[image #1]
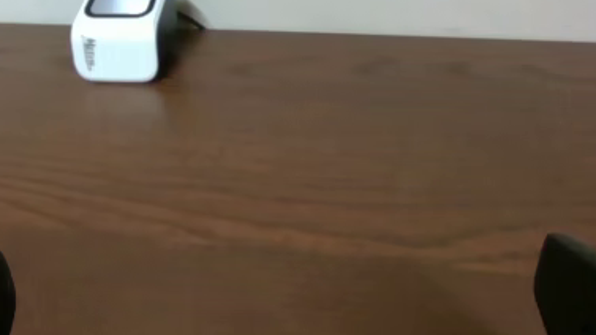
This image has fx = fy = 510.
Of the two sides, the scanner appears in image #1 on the left.
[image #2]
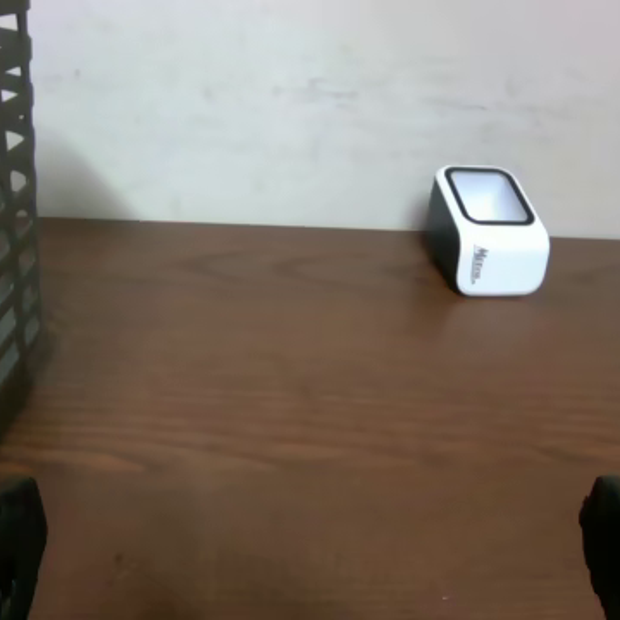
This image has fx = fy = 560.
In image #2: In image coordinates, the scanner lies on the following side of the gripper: right.
